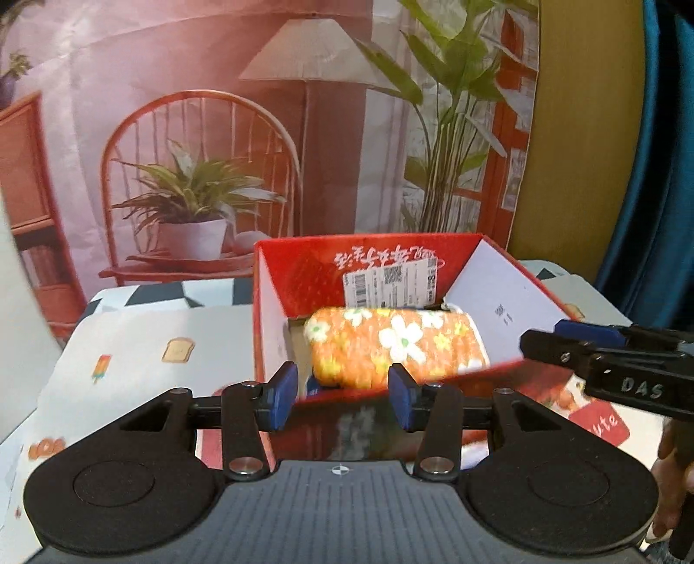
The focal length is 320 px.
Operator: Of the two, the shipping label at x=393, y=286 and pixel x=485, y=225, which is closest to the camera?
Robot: the shipping label at x=393, y=286
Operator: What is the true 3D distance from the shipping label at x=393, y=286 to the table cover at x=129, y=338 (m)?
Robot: approximately 0.383 m
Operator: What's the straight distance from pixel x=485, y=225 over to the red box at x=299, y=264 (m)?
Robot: approximately 0.510 m
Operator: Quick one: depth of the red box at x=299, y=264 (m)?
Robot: approximately 0.387 m
